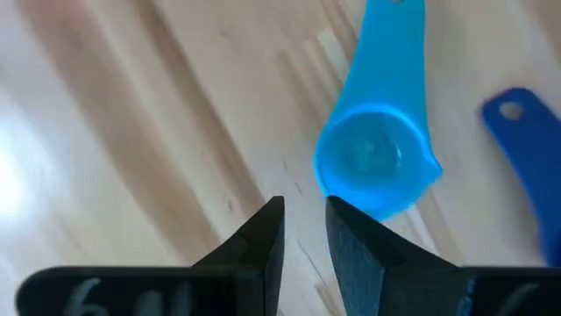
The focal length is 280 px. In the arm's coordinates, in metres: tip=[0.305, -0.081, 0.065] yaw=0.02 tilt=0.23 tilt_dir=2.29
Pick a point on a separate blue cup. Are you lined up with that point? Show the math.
Separate blue cup: pixel (379, 169)
Where the gripper would land: (316, 168)
Error right in the picture ≈ 0.038 m
Error up in the picture ≈ 0.002 m
Picture right, in the arm's axes = (cos(yaw), sin(yaw)) = (cos(0.02), sin(0.02)) = (1.000, 0.020)
Picture up, in the arm's axes = (-sin(yaw), cos(yaw)) = (-0.020, 1.000)
Move = error right * picture right + error up * picture up = 0.038 * (1.000, 0.020) + 0.002 * (-0.020, 1.000) = (0.038, 0.003) m
New position = tip + move = (0.305, -0.081) + (0.038, 0.003) = (0.343, -0.078) m
Distance to move = sqrt(0.038^2 + 0.003^2) = 0.038 m
Lined up (within 0.02 m)? 0.038 >= 0.02, so no
